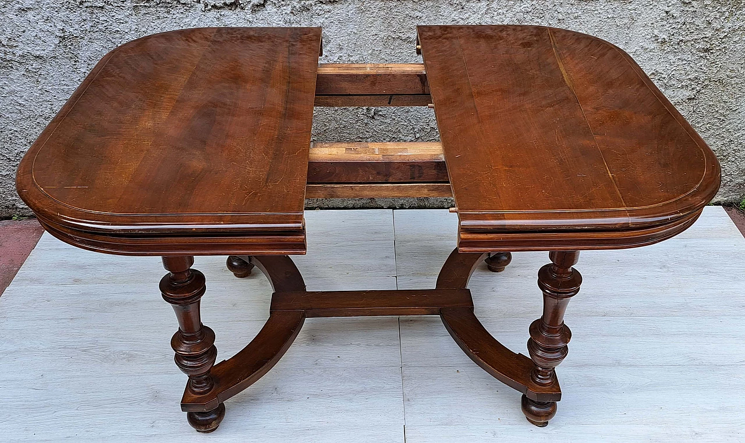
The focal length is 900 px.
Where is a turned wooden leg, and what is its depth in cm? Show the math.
Pixel: (191, 335)
Endpoints: (177, 257), (208, 432)
Span in the image = √((208 - 177)² + (432 - 257)²) = 178 px
Actual span ≈ 47.0 cm
Distance from the camera = focal length × actual span / span in the image = 900 × 47.0 / 178 = 237.6 cm
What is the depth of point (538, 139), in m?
2.244
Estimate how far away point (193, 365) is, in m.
2.429
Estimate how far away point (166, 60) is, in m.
2.703
